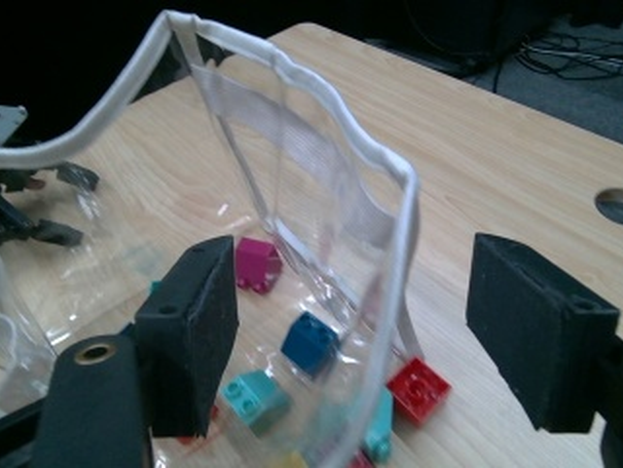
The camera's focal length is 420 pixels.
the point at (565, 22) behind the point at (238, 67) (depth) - 127.3 cm
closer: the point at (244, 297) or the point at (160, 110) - the point at (244, 297)
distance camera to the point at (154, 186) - 46.8 cm
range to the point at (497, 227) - 37.7 cm
